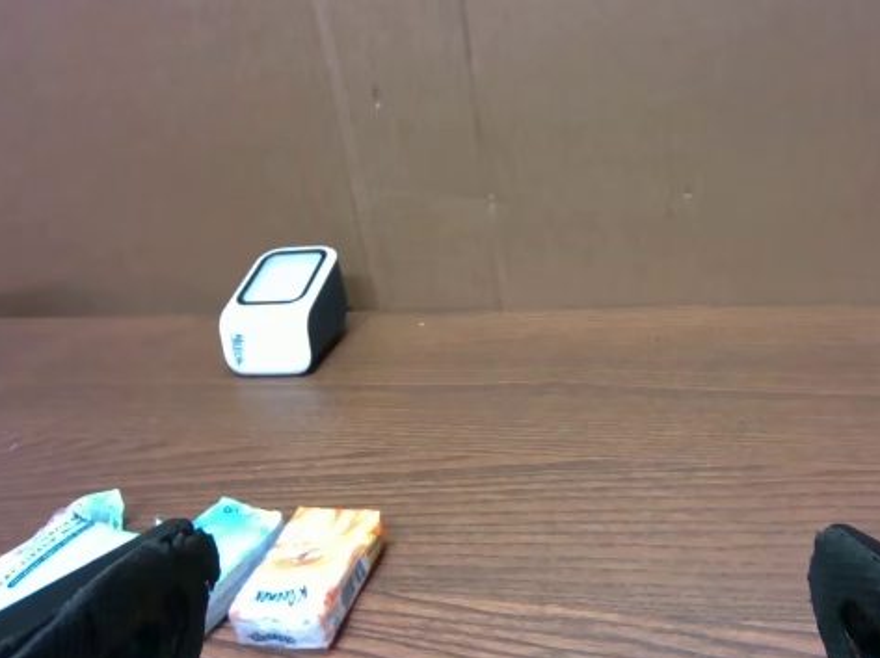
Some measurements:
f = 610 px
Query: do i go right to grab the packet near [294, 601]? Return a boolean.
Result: false
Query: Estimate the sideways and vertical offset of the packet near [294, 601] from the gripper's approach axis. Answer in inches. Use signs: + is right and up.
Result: -4.4, -6.6
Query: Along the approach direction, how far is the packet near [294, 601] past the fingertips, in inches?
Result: 5.4
